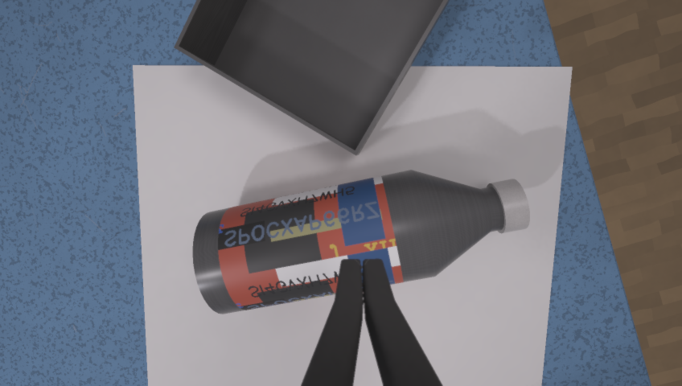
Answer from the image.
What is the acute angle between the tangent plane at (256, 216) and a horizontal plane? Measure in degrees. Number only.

53

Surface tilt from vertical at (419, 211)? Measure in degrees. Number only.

67

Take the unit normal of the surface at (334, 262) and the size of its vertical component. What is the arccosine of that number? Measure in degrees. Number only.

9

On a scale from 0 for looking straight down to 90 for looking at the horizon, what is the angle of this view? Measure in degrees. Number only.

8

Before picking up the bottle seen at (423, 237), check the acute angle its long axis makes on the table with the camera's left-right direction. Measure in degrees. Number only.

12

